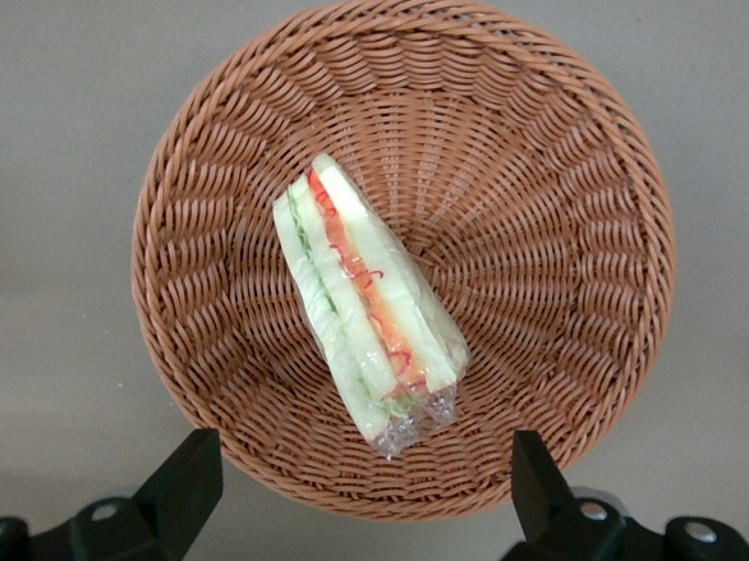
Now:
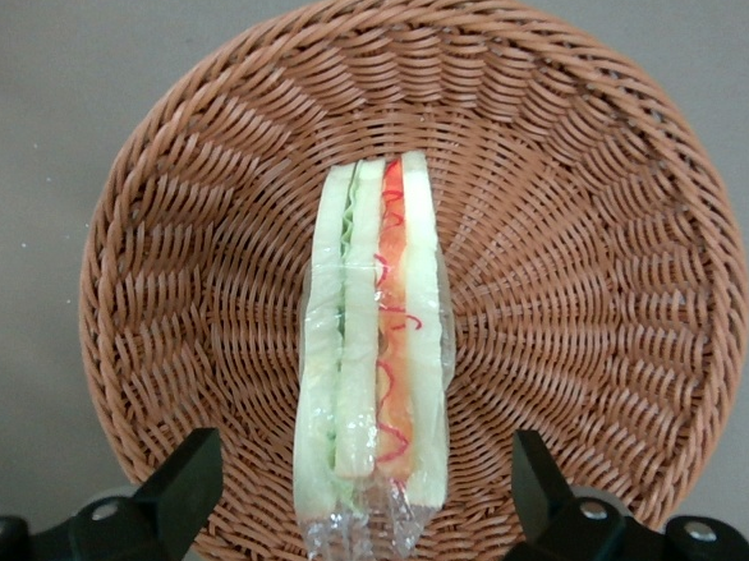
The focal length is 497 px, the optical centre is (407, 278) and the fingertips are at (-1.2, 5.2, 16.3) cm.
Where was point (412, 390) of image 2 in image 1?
[395, 318]
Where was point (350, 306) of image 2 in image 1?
[330, 289]
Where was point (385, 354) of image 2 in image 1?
[370, 308]
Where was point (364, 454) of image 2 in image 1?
[382, 377]
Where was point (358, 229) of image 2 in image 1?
[310, 235]
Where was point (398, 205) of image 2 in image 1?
[328, 201]
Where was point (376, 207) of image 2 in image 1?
[315, 212]
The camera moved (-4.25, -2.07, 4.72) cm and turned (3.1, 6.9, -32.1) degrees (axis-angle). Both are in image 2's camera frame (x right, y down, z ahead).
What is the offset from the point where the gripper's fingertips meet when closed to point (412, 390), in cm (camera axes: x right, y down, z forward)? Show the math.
In image 1: (395, 318)
Lens distortion: small
Corrected for the turn = (395, 318) rotated by (-3.1, -6.9, 32.1) degrees = (310, 315)
Shift in x = 310 - 412 = -102 px
Pixels from centre = 310 - 407 = -97 px
Depth = (focal length · move right - pixels from centre · move ahead) / shift = (497 · (-4.25) - (-97) · 4.72) / (-102) = (-2112.25 - (-457.84)) / (-102) = -1654.41 / (-102) = 16.2 cm
Right of the camera = (x - centre x) · depth / focal length = (412 - 407) · 16.2 / 497 = 0.2 cm
Down from the camera = (y - centre y) · depth / focal length = (390 - 278) · 16.2 / 497 = 3.7 cm
Offset = (right, down, depth) - fingertips = (0.2, 3.7, 16.2) - (-1.2, 5.2, 16.3) = (1.4, -1.5, -0.1) cm
Between the fingers? maybe
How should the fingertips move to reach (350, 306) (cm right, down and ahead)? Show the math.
In image 1: (330, 289)
Lens distortion: small
Corrected for the turn = (330, 289) rotated by (-3.1, -6.9, 32.1) degrees = (269, 255)
Shift in x = 269 - 350 = -81 px
Pixels from centre = 269 - 407 = -138 px
Depth = (focal length · move right - pixels from centre · move ahead) / shift = (497 · (-4.25) - (-138) · 4.72) / (-81) = (-2112.25 - (-651.36)) / (-81) = -1460.89 / (-81) = 18.0 cm
Right of the camera = (x - centre x) · depth / focal length = (350 - 407) · 18.0 / 497 = -2.1 cm
Down from the camera = (y - centre y) · depth / focal length = (306 - 278) · 18.0 / 497 = 1.0 cm
Offset = (right, down, depth) - fingertips = (-2.1, 1.0, 18.0) - (-1.2, 5.2, 16.3) = (-0.9, -4.2, 1.7) cm
Between the fingers? no
